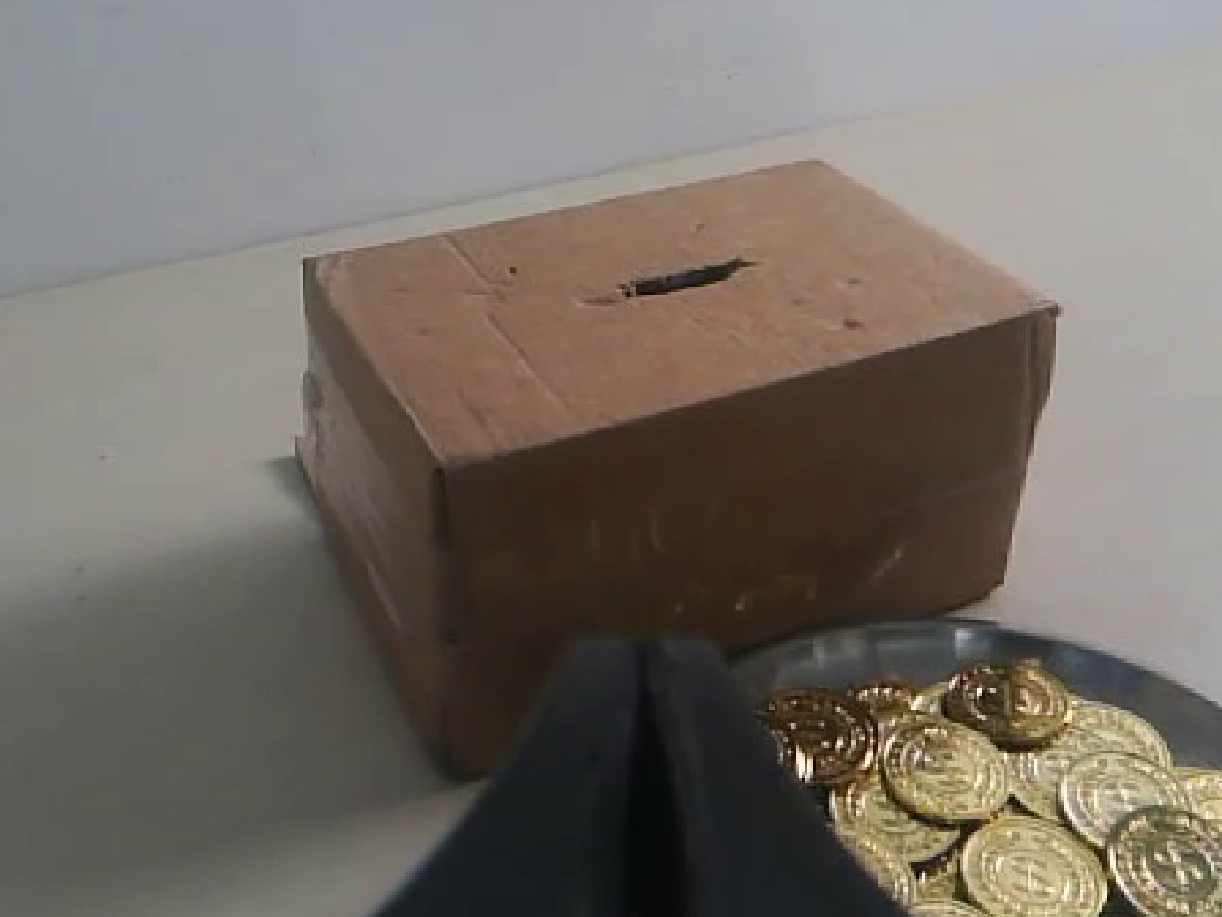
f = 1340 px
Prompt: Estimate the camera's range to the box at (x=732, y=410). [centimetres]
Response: 35.1 cm

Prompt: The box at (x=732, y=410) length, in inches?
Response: 9.1 in

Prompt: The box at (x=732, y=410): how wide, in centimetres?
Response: 15.4 cm

